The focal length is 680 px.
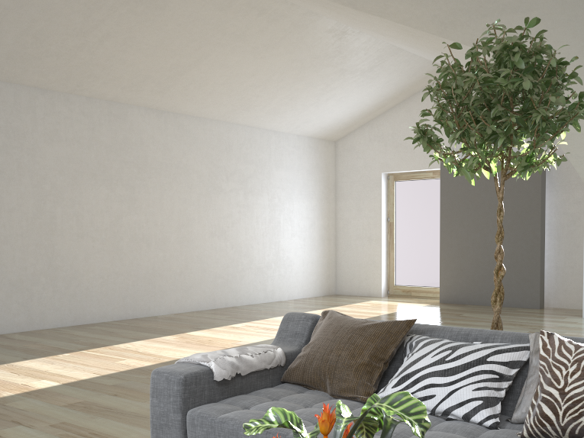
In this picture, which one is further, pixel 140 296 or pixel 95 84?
pixel 140 296

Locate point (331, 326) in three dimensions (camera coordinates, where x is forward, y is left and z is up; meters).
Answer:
(2.94, -0.17, -0.47)

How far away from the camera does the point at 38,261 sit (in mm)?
7897

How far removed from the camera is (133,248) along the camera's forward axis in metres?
8.91

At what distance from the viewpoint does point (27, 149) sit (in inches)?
309

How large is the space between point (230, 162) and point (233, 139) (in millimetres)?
365

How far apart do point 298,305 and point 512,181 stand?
3685 mm

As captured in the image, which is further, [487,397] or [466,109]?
[466,109]

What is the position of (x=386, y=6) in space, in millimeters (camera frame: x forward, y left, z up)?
(6262, -860, 1916)

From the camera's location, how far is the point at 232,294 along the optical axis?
10271mm

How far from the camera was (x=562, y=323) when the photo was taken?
7943 millimetres

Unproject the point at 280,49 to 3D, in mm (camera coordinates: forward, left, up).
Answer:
(8730, 139, 2118)

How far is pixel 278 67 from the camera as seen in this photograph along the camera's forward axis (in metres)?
9.14

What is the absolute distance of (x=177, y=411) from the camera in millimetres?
2597

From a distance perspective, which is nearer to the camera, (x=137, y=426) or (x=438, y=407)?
(x=438, y=407)

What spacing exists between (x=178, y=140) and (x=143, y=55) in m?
1.76

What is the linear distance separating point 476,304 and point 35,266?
20.5 ft

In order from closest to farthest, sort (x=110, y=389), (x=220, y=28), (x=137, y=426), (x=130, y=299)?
(x=137, y=426)
(x=110, y=389)
(x=220, y=28)
(x=130, y=299)

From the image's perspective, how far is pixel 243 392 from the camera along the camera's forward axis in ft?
9.32

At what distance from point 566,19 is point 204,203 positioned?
5.63 m

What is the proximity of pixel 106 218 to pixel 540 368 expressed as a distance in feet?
23.5

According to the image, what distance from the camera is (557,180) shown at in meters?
9.77

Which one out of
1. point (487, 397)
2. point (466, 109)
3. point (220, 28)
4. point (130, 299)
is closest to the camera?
point (487, 397)
